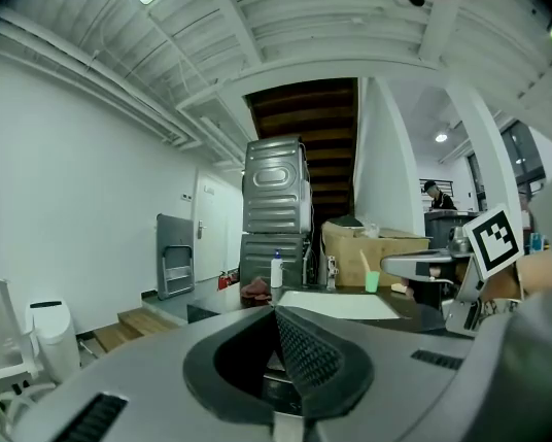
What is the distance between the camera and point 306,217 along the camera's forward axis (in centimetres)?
120.7

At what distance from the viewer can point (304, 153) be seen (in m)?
1.416

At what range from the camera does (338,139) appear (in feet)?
6.054

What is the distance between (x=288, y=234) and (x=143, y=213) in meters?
1.900

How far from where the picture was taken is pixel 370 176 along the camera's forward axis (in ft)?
5.975

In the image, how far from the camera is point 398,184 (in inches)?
43.52

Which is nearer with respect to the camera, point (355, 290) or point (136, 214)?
point (355, 290)

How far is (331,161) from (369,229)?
1613 mm

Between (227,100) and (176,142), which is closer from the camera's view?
(227,100)

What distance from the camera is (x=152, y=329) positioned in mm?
1078

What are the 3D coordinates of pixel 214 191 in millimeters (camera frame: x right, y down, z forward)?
(-1319, -656, 3201)

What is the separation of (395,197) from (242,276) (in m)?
1.482

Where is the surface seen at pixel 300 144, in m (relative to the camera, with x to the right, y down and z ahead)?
(0.214, -0.671, 1.291)

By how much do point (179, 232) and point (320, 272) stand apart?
79.64 inches

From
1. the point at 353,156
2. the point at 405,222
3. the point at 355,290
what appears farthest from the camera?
the point at 353,156

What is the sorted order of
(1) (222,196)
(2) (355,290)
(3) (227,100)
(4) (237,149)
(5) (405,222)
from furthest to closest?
(1) (222,196)
(4) (237,149)
(3) (227,100)
(5) (405,222)
(2) (355,290)

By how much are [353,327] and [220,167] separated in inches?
144.98

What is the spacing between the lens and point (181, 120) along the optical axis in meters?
1.708

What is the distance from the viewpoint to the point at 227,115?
1.975 metres

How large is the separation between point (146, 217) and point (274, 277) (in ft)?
6.483

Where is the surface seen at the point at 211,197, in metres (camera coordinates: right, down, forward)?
(-1.342, -0.505, 3.092)

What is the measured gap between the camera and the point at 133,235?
59.05 inches

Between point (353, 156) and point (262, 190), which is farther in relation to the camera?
point (353, 156)
